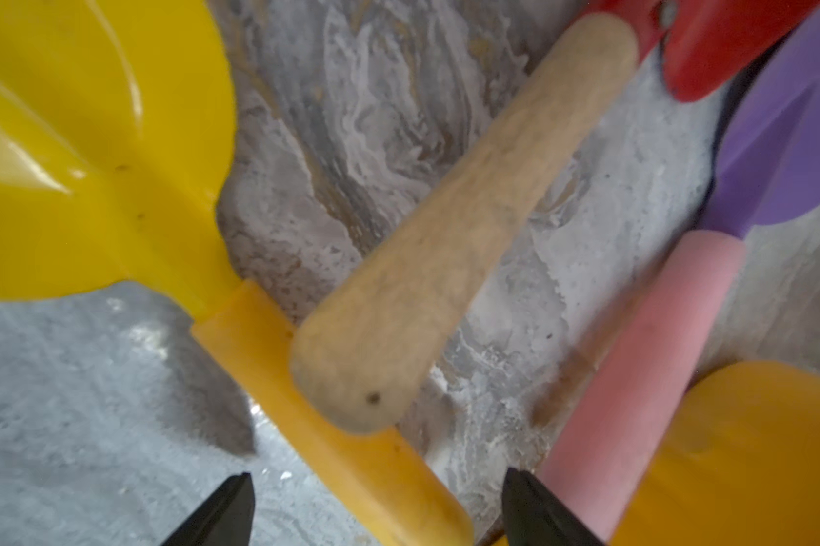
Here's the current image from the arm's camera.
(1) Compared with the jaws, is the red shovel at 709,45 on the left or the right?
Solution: right
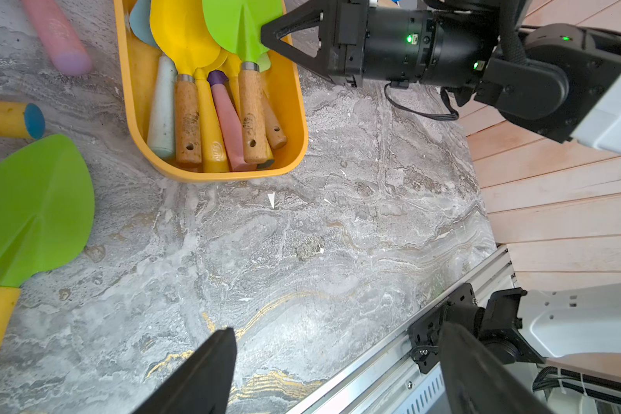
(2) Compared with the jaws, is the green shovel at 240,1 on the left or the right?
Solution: left
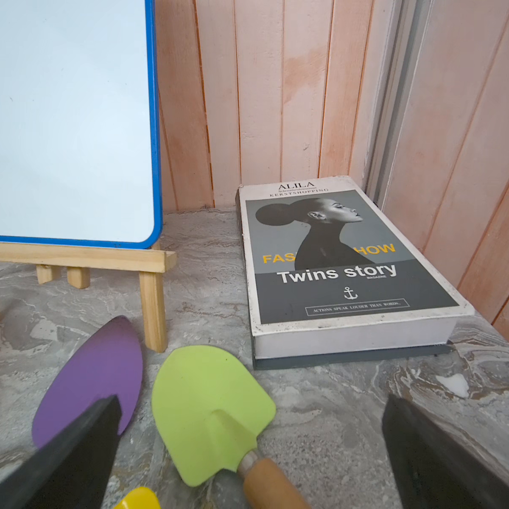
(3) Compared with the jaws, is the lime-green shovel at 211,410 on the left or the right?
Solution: left
